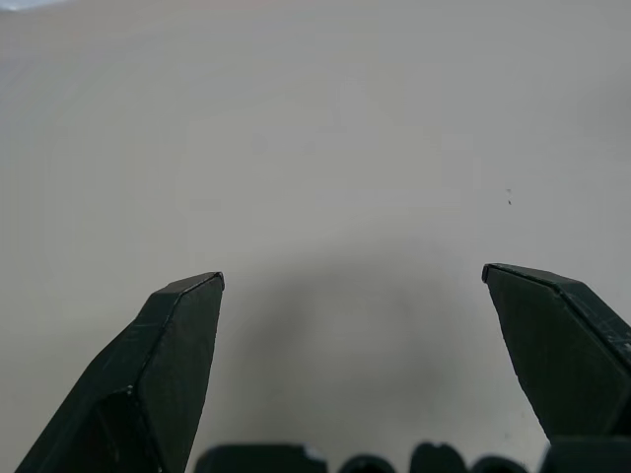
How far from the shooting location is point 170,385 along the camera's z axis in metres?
0.069

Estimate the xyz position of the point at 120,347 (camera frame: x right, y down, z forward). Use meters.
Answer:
(-0.033, 0.018, 0.066)

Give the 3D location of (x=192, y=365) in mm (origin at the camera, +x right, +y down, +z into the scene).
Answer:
(-25, 26, 79)

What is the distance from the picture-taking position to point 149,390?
62mm

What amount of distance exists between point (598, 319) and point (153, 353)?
0.077 meters

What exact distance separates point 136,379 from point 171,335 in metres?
0.012

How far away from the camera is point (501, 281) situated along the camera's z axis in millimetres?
96

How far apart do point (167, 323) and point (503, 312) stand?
0.078m

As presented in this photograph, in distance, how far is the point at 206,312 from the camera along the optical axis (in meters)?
0.092

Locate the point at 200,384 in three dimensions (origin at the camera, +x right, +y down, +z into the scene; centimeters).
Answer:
(-2.5, 3.1, 8.3)

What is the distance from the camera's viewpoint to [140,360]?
6.3cm

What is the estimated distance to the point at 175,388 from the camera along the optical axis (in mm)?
71

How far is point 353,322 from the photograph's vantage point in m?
0.147

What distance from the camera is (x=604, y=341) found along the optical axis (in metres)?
0.063

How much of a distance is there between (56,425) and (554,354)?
86mm

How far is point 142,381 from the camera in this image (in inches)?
2.38
